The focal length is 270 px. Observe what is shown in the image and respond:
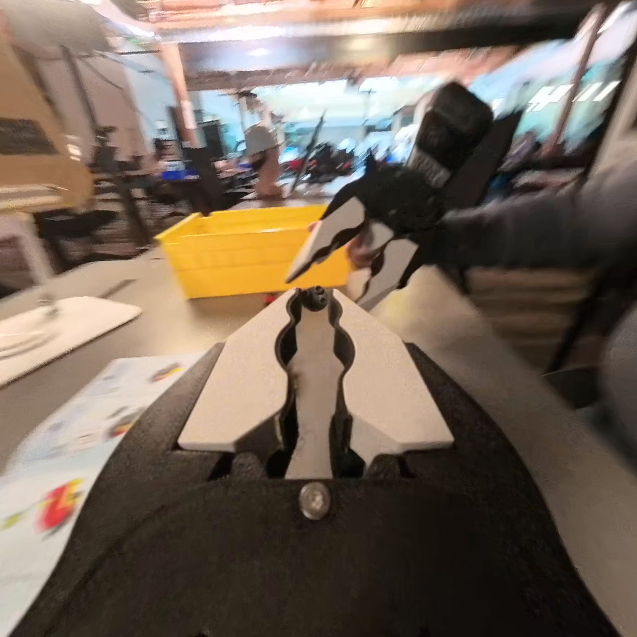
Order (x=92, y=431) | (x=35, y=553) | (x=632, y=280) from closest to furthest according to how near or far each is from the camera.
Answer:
(x=35, y=553), (x=92, y=431), (x=632, y=280)

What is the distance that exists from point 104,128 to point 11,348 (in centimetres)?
66.6

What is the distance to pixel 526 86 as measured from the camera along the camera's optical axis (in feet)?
13.990

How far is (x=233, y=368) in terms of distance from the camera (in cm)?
8.4

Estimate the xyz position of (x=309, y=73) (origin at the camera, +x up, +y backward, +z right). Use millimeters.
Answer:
(4533, -4951, -169)

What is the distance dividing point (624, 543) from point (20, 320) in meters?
0.641

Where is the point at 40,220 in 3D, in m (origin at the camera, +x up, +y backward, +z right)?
(0.700, -1.914, -1.990)

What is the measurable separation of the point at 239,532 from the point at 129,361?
1.054 feet

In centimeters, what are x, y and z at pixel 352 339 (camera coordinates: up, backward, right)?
(-0.8, -9.7, 1.2)

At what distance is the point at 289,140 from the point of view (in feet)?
16.167

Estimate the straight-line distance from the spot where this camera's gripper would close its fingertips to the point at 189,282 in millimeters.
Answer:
335

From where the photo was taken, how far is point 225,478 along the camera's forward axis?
0.198ft

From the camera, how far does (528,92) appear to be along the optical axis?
4249mm

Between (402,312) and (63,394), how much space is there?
395 mm

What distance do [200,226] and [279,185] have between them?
52.91 inches

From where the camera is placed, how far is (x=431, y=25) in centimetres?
429.2

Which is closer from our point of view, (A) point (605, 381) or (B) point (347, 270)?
(A) point (605, 381)

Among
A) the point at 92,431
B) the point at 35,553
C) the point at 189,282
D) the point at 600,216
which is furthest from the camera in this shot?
the point at 189,282

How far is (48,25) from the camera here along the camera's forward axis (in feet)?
1.840

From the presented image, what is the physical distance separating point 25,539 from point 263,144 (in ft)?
6.136

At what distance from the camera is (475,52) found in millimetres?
4534

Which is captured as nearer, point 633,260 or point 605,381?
point 605,381

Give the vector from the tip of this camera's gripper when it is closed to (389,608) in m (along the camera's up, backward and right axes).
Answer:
(-0.057, 0.114, 0.010)

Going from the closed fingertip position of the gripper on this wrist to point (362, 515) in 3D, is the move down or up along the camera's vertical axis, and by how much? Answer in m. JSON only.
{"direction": "down", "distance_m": 0.051}

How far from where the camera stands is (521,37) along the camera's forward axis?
417.0 centimetres

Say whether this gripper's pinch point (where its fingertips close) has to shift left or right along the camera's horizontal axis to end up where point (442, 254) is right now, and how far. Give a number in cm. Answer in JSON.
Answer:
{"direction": "right", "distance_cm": 15.3}
